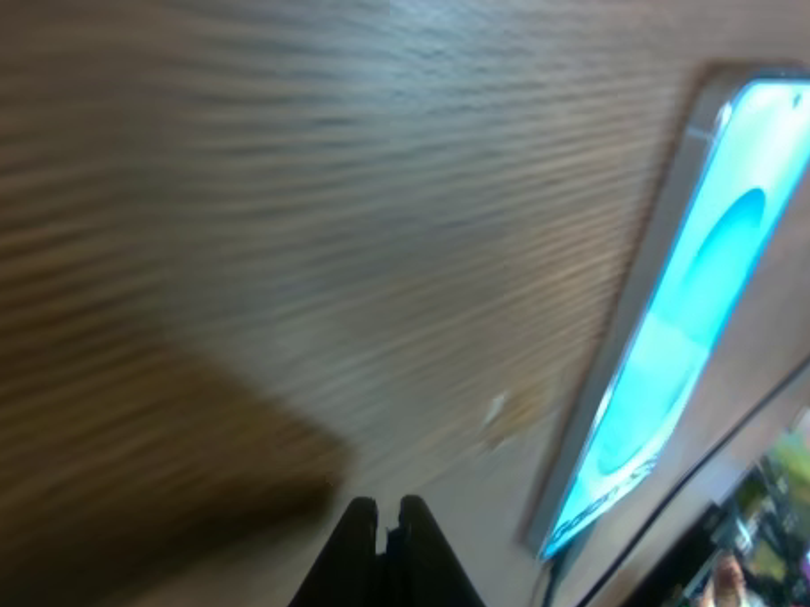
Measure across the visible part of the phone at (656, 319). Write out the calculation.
Physical span ≈ 14.3 cm
Opposite edges: (537, 551), (786, 69)
Span in the image = √((786 − 537)² + (551 − 69)²) = 543 px
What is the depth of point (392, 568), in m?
0.08
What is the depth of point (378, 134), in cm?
6.5
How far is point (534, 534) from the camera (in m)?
0.18
